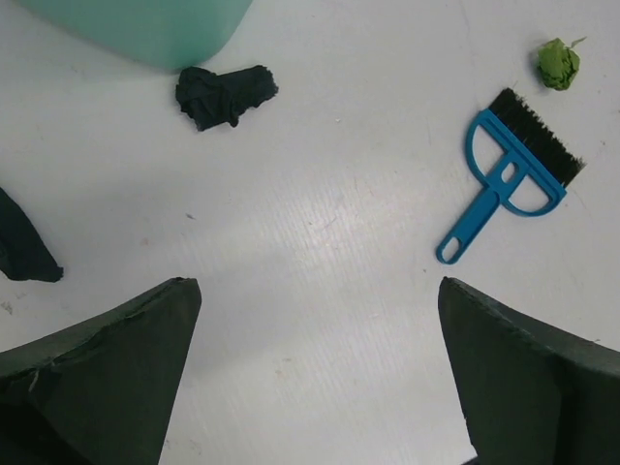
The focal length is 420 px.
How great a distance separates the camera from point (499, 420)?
0.096 meters

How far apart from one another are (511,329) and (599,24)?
1.413 feet

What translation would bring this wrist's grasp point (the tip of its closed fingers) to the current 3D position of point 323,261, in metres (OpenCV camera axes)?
(0.008, 0.002, 0.178)

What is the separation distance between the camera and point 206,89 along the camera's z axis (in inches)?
11.66

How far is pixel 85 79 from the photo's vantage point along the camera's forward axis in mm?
292

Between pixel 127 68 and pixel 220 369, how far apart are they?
0.733 ft

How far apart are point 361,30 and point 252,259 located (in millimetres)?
202

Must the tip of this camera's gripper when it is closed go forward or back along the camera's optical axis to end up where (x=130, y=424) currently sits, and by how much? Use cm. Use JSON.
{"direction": "back", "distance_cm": 4.8}

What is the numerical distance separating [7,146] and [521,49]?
41.2 cm

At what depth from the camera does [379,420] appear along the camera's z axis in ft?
1.091

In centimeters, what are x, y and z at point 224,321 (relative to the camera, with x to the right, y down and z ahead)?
(-6.2, 6.5, 31.0)

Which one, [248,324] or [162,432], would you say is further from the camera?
[248,324]

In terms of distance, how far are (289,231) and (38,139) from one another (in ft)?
0.592

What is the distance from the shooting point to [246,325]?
313 millimetres

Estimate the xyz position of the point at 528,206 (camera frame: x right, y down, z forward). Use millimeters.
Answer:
(194, -23, 368)

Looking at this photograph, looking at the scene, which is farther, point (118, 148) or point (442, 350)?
point (442, 350)

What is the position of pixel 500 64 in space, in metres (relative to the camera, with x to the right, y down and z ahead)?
(0.167, -0.147, 0.366)

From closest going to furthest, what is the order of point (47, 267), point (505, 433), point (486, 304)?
point (505, 433)
point (486, 304)
point (47, 267)

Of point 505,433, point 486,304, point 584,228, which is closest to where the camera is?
point 505,433

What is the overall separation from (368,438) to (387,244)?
0.154 m

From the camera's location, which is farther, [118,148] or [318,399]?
[318,399]

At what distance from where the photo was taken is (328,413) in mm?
324

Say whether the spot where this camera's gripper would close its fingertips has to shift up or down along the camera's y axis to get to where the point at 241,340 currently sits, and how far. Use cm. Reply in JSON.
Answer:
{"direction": "down", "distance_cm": 5.9}

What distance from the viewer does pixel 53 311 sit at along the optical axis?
0.286 meters

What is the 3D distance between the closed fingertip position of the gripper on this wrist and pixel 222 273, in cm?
17.5

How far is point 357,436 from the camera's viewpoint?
0.329 metres

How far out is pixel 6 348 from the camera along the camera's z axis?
279mm
